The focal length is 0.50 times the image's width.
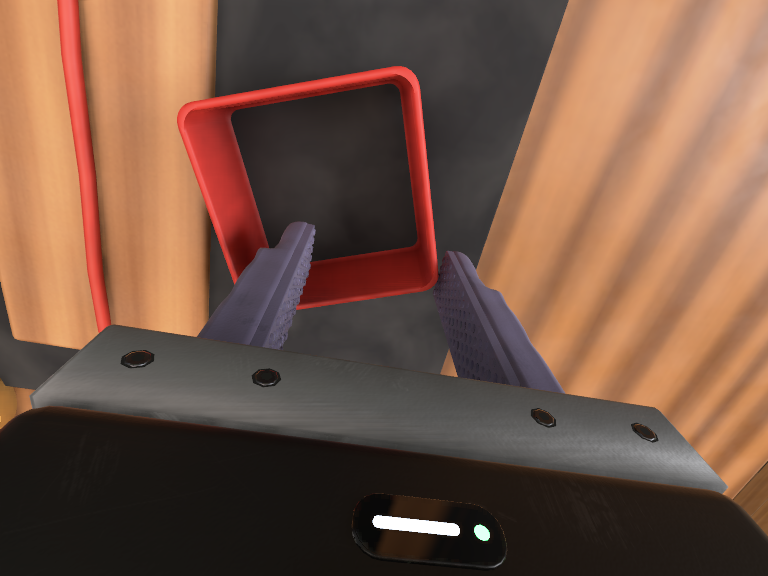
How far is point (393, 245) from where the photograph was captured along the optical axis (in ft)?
0.712

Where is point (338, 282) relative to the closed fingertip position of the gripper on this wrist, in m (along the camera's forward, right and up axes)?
(0.009, -0.019, -0.010)

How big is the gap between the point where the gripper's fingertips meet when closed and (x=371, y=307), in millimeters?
55

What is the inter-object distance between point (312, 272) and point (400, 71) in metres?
0.108

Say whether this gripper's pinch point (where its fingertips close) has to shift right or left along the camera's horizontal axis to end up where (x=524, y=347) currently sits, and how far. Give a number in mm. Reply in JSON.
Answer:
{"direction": "right", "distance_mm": 45}

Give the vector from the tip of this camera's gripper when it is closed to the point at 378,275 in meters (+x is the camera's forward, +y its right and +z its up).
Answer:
(0.009, 0.001, -0.006)

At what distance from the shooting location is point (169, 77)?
17.3cm

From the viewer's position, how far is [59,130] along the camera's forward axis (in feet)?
0.597

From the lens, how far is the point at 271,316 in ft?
0.342

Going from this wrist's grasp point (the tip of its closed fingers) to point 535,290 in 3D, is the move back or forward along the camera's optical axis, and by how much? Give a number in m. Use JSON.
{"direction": "forward", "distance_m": 0.051}

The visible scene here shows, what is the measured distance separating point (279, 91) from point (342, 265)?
94mm

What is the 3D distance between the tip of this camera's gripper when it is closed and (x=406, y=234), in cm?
3.7

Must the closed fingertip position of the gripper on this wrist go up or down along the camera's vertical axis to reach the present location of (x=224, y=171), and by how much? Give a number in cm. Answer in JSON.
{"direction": "up", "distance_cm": 3.9}

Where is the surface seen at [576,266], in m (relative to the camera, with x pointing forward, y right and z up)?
(0.230, 0.111, 0.012)

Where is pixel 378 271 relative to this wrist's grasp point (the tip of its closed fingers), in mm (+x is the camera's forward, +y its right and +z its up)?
(14, 1, -4)

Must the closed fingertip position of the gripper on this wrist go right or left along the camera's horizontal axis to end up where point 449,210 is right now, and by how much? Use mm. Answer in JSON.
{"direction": "right", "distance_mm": 38}

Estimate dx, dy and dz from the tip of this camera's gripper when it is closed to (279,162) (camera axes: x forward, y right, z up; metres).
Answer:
(0.011, -0.048, 0.050)

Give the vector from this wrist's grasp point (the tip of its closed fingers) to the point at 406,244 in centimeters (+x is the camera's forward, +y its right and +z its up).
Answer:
(3.2, 1.6, 1.1)

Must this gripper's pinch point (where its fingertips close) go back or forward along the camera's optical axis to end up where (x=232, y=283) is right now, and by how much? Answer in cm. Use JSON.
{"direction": "forward", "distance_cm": 4.0}

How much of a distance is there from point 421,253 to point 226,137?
0.108 metres
